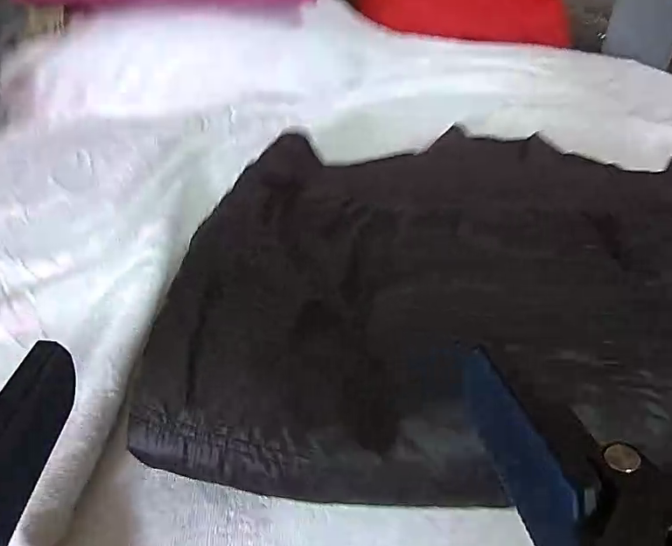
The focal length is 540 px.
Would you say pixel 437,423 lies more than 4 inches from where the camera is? Yes.
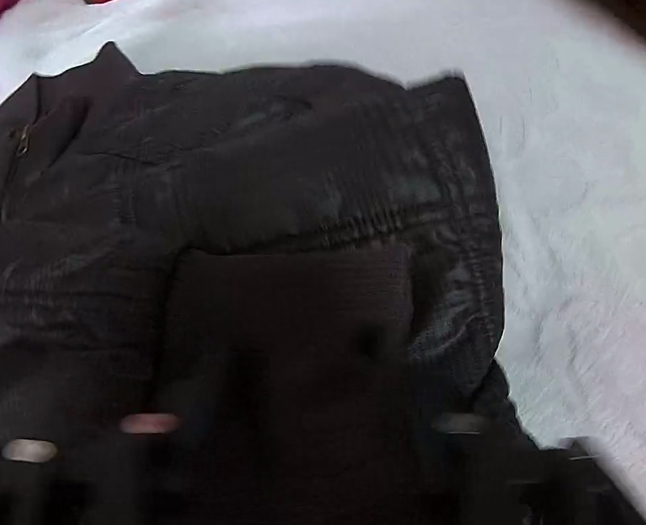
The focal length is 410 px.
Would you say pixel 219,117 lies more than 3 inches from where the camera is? Yes.
